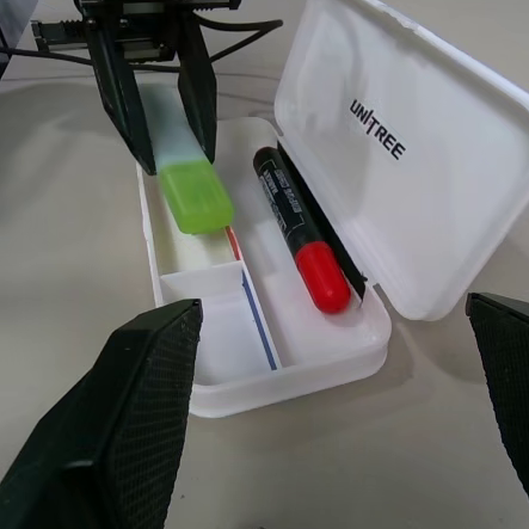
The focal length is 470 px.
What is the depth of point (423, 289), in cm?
16.8
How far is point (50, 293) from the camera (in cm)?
20.0
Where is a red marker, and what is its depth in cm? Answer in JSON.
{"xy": [320, 270], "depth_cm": 19.4}
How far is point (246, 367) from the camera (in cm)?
17.4
